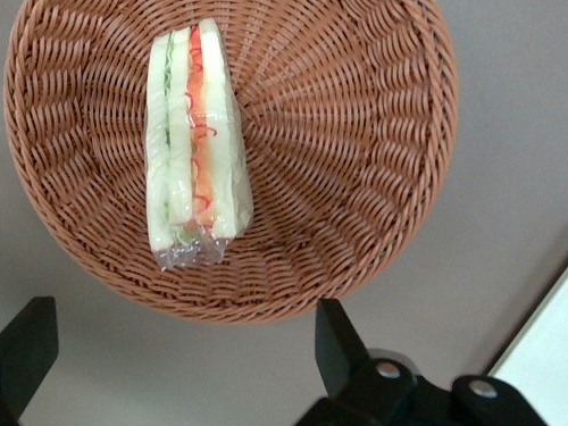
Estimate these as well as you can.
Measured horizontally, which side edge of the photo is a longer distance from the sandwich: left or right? Right
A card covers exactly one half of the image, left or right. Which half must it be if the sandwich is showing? Right
